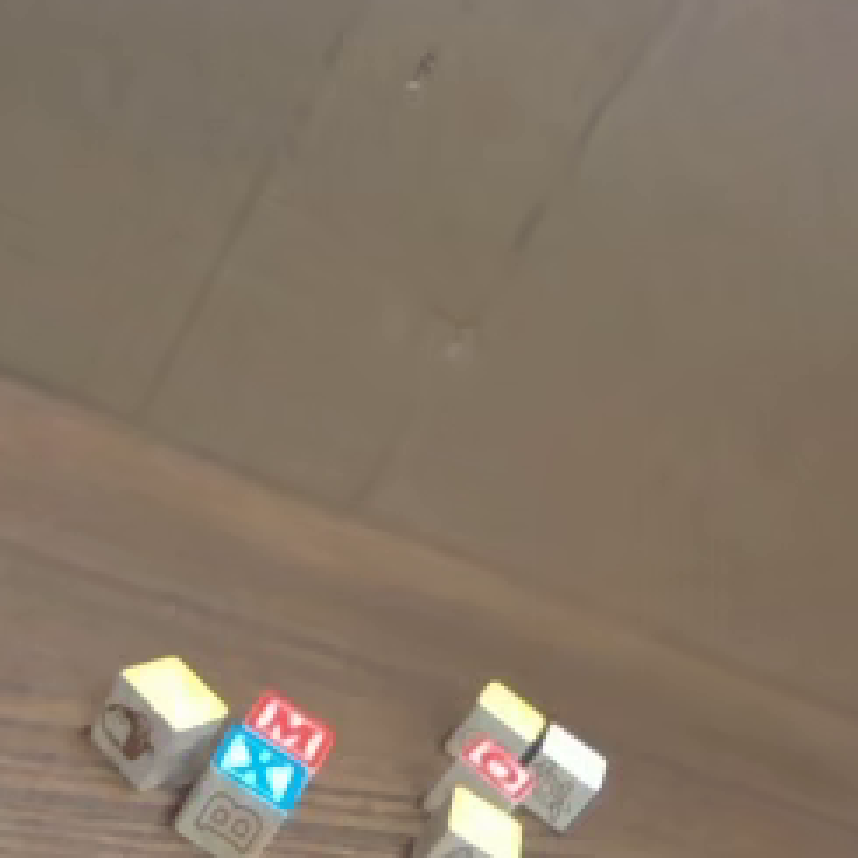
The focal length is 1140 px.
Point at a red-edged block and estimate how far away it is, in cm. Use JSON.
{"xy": [281, 723], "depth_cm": 40.4}
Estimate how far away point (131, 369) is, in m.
0.615
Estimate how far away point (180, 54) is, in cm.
53.1
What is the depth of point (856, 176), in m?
0.632
